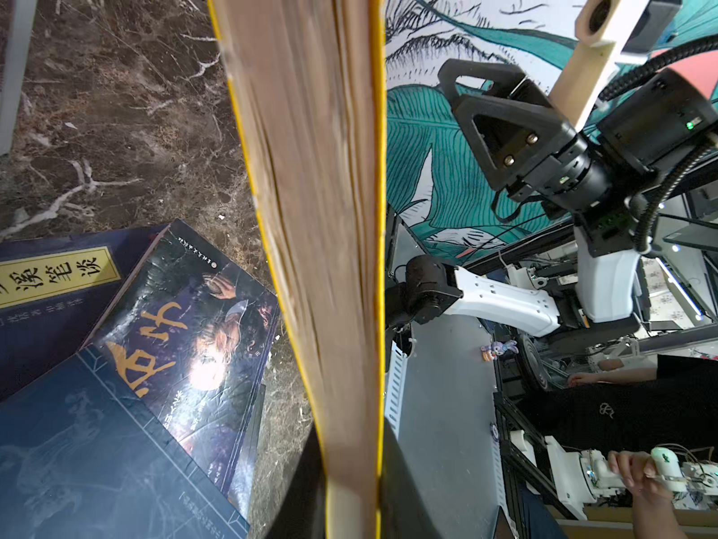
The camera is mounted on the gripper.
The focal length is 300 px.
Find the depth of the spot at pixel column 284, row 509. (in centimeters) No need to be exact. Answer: roughly 6 centimeters
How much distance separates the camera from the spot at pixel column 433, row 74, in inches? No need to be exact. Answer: roughly 22 inches
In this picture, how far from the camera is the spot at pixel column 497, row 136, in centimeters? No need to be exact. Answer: roughly 25 centimeters
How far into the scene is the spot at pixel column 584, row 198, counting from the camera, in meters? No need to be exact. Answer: roughly 0.31 meters
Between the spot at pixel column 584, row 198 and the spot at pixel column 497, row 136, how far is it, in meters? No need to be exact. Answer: roughly 0.13 meters
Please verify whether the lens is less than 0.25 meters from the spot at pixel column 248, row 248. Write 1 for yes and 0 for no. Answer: 0
